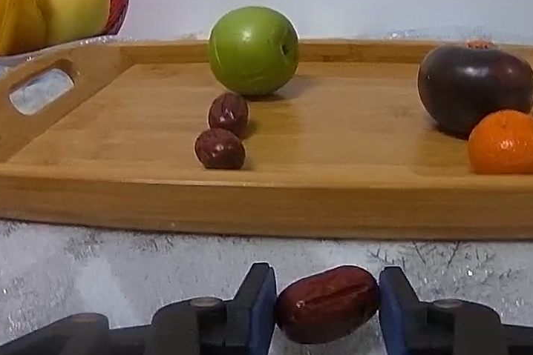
If the photo were read like a map with north at the top, which of the date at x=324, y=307 or the green apple would be further north?

the green apple

Which way should the gripper drift, right or left, to steer clear of the wooden tray at x=348, y=154?

left

If this image were mirrored left-to-right, would the green apple then be to the left or right of the dark fruit at x=464, y=84?

right

In the camera image, the dark fruit at x=464, y=84 is present on which side of the date: right or left?

right

I want a half-size crop that includes the part of the wooden tray at x=348, y=154. Which half do I discard, left or right?

left

